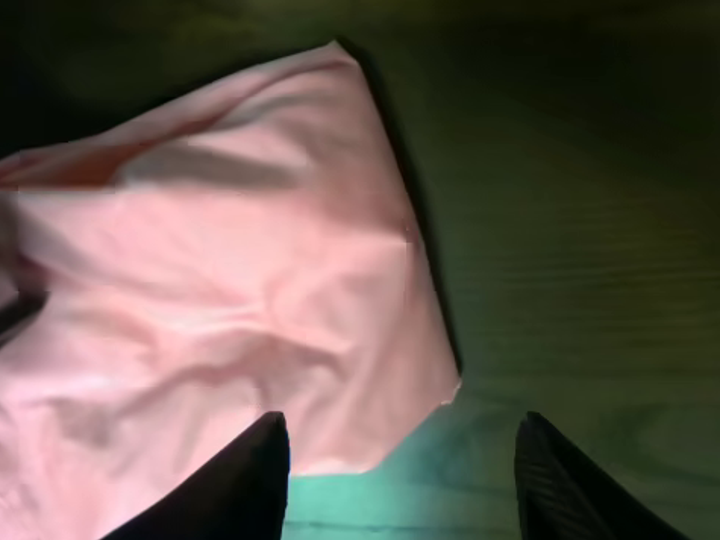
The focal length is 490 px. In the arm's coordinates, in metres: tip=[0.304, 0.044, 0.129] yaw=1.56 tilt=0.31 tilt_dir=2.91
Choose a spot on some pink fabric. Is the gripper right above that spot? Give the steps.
Pink fabric: pixel (226, 252)
Going straight down, the gripper lands at: (384, 314)
Error right in the image ~ -0.065 m
Error up in the image ~ 0.027 m
Image right, in the arm's axes = (cos(yaw), sin(yaw)) = (cos(1.56), sin(1.56)) = (0.011, 1.000)
Image up, in the arm's axes = (-sin(yaw), cos(yaw)) = (-1.000, 0.011)
Move = error right * image right + error up * image up = -0.065 * (0.011, 1.000) + 0.027 * (-1.000, 0.011) = (-0.028, -0.065) m
New position = tip + move = (0.304, 0.044) + (-0.028, -0.065) = (0.276, -0.021) m
Length of the move = sqrt((-0.028)**2 + (-0.065)**2) = 0.071 m
Lined up (within 0.02 m)? 0.071 >= 0.02, so no
